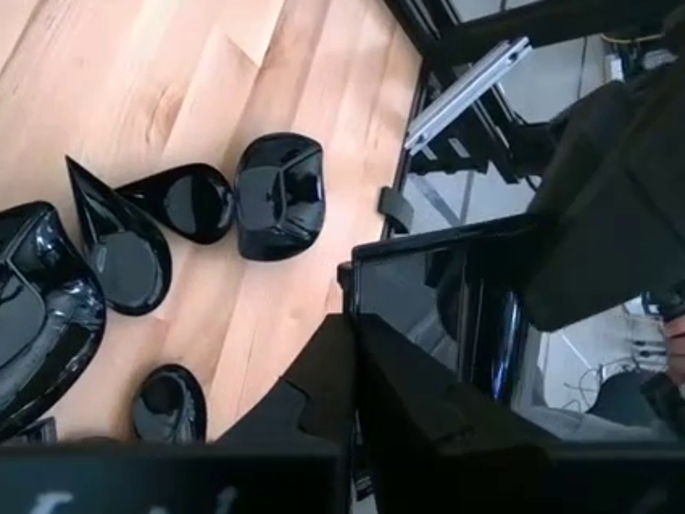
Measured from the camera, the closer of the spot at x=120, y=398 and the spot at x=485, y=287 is the spot at x=485, y=287.
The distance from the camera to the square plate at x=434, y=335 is 128 mm.
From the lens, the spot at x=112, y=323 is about 278 mm away.
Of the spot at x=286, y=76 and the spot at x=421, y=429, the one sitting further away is the spot at x=286, y=76.
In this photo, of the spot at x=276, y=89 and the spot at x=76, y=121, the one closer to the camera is the spot at x=76, y=121.
